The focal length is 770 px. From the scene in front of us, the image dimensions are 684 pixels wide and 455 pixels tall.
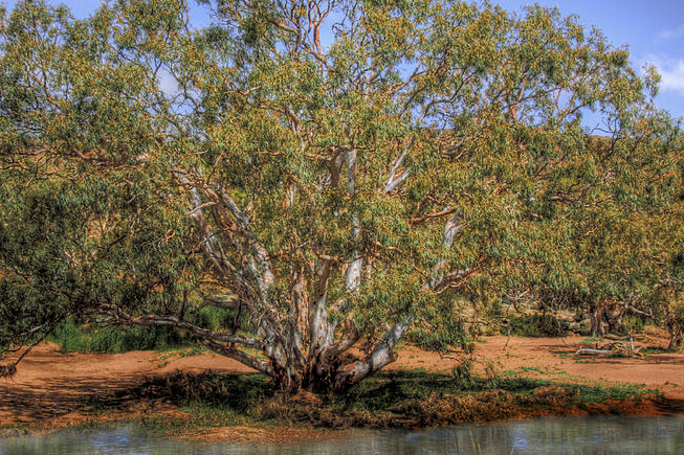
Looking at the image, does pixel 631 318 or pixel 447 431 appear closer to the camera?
pixel 447 431

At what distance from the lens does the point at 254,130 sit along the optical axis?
1548 cm

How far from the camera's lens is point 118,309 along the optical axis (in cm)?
1671

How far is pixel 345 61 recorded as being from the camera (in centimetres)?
1647

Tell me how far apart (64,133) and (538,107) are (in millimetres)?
12072

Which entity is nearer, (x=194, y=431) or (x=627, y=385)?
(x=194, y=431)

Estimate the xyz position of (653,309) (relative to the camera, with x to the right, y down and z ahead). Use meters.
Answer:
(11.86, 3.10, 29.61)

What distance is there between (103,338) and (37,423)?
15.6 meters

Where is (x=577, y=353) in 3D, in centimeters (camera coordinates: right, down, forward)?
(839, 447, 2768)

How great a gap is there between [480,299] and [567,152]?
4.16 metres

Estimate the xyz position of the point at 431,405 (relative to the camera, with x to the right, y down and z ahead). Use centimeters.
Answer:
(190, 381, 1662)

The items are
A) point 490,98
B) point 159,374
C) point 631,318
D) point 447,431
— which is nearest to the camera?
point 447,431

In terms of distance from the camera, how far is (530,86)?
1975cm

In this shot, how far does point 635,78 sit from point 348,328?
1024 centimetres

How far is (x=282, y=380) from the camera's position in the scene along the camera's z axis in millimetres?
17923

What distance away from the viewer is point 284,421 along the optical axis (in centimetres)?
1601

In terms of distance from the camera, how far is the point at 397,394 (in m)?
19.2

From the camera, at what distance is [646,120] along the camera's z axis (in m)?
20.1

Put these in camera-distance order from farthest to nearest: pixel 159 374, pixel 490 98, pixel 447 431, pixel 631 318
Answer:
pixel 631 318 > pixel 159 374 > pixel 490 98 > pixel 447 431

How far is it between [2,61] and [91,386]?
1052 centimetres

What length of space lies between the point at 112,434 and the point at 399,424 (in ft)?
18.6

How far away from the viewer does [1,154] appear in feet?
53.3

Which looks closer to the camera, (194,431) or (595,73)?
(194,431)
